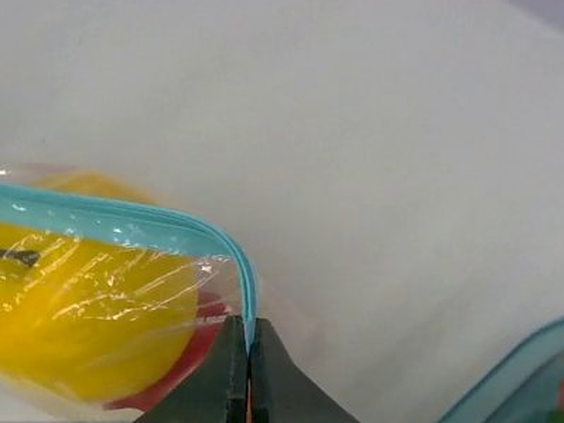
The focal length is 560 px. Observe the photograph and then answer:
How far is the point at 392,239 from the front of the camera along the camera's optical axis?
0.37 metres

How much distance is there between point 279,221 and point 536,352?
184mm

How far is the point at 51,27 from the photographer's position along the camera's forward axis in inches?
19.06

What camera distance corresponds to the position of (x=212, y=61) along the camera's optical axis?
45.4cm

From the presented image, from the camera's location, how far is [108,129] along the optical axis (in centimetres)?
42.6

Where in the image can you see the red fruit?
[181,364]

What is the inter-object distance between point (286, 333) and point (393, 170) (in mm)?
139

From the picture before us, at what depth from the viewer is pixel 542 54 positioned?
44.0 cm

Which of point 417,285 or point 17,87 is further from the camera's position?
point 17,87

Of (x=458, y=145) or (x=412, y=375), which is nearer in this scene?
(x=412, y=375)

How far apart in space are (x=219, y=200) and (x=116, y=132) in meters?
0.10

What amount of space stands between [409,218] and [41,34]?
1.143ft

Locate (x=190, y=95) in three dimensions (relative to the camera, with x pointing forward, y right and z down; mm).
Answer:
(438, -72, -90)

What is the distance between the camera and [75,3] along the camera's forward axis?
1.628 feet

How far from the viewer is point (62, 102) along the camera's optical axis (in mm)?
442

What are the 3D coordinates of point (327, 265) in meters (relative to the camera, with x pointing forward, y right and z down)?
(0.363, 0.029, 0.036)

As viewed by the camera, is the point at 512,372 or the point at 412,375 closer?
the point at 512,372

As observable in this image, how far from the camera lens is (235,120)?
0.42m
